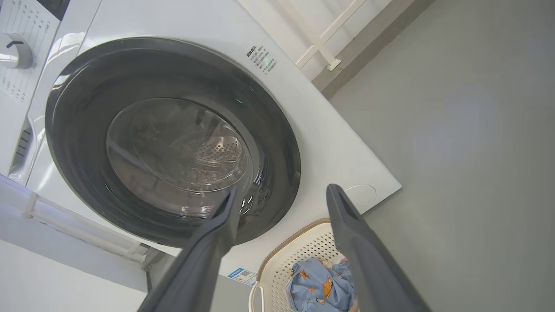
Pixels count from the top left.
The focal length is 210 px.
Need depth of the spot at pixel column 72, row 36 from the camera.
Around 0.311 m

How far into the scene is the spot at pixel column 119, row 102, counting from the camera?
Around 0.345 m

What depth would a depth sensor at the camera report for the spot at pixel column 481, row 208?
Around 0.390 m

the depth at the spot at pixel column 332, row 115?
Around 0.399 m

